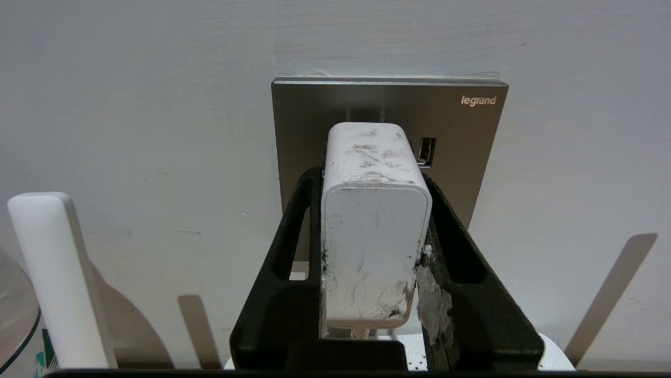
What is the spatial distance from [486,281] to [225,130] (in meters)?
0.114

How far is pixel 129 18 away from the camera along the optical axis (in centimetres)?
12.1

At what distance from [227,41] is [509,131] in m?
0.123

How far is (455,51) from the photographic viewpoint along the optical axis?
13.2cm

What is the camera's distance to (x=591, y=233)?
183mm

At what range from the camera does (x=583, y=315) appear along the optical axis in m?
0.216

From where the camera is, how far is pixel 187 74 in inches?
5.20

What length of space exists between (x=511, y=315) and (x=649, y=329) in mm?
242

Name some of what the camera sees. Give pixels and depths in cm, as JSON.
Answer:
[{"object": "adapter", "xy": [375, 221], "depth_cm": 9.4}, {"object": "grey wall socket", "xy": [472, 136], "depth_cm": 14.1}]

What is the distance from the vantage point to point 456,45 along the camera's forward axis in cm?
13.0

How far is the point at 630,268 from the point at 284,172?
20.7cm

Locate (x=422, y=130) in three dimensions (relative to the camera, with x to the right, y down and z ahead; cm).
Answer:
(3.5, -2.5, 13.9)

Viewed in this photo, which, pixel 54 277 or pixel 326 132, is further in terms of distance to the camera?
pixel 326 132

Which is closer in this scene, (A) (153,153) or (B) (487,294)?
(B) (487,294)

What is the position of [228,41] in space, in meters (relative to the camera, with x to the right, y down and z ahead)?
(-0.040, -0.056, 0.126)

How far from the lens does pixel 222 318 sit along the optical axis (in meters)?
0.203

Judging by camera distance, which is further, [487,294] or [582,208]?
[582,208]

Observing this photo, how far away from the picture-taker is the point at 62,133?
0.143 meters
